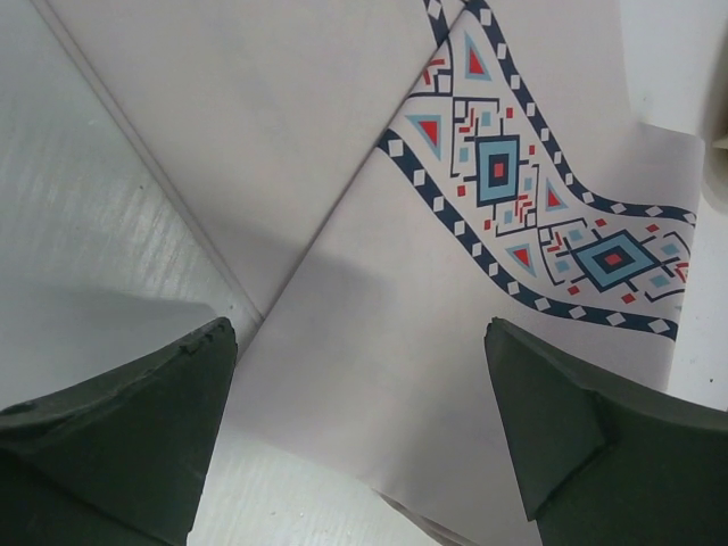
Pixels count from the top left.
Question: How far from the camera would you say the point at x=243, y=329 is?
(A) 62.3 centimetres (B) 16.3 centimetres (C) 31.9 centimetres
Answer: (B) 16.3 centimetres

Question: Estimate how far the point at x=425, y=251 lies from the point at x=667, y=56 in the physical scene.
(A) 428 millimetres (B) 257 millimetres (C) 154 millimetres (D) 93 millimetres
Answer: (B) 257 millimetres

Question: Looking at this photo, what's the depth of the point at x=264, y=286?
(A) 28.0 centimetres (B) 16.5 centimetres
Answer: (B) 16.5 centimetres

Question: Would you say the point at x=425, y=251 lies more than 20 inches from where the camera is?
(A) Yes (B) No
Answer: (B) No

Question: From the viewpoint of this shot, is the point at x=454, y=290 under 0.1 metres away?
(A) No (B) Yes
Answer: (A) No

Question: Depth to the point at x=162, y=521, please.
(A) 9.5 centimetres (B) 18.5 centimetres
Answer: (A) 9.5 centimetres

